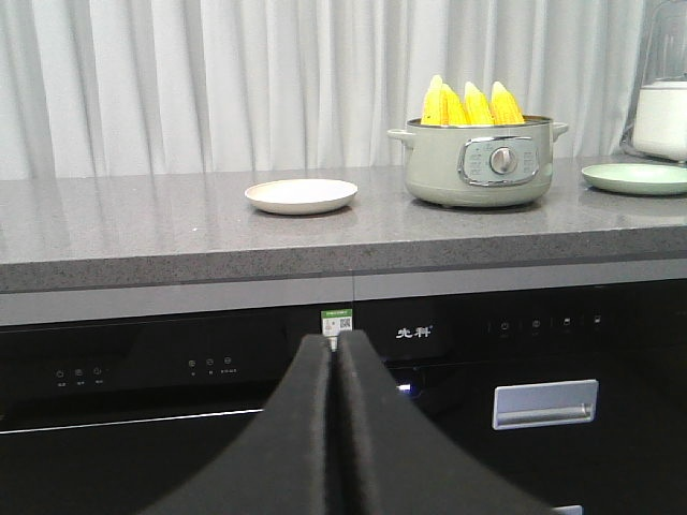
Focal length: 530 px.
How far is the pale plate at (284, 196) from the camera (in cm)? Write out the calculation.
True size: about 18.5 cm
Opposite edges: (246, 196), (352, 196)
Apparent size = 352 - 246 = 106 px
Depth = focal length * true size / apparent size = 530 * 18.5 / 106 = 92.5 cm
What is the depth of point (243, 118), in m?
1.314
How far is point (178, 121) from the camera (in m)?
1.289
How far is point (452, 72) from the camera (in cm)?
132.2
